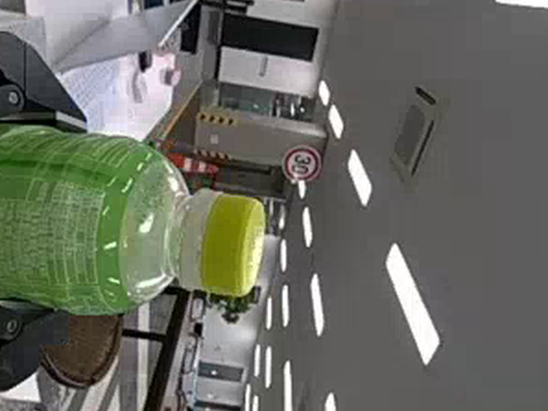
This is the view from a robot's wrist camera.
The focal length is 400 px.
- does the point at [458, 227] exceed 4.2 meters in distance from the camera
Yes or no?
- No
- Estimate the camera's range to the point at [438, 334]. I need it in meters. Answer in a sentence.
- From the lens, the point at [438, 334] is about 3.213 meters away.
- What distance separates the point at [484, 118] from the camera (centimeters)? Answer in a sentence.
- From where the picture was taken, the point at [484, 118] is about 303.2 centimeters away.
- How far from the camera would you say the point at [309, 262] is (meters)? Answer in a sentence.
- The camera is separated from the point at [309, 262] by 7.847 meters.
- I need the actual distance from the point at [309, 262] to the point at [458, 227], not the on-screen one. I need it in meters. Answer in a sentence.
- Going straight from the point at [309, 262] to the point at [458, 227] covers 4.839 meters.
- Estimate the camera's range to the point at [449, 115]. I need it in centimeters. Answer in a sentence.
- From the viewpoint of this photo, the point at [449, 115] is 353.4 centimeters away.
